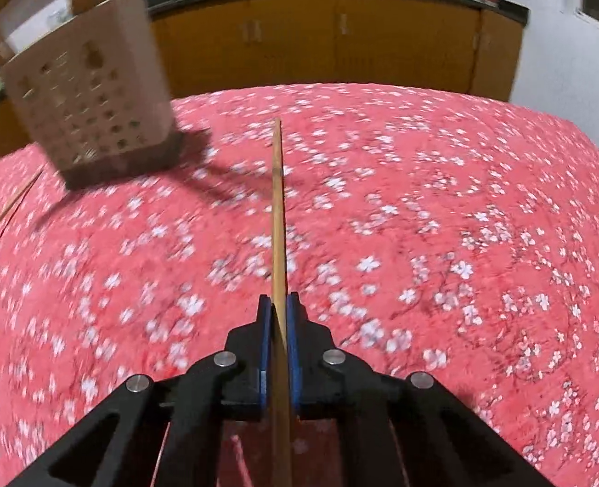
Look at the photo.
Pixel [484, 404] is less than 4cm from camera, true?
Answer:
Nope
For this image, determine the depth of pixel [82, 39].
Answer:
Approx. 10.2cm
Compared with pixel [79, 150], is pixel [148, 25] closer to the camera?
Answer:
Yep
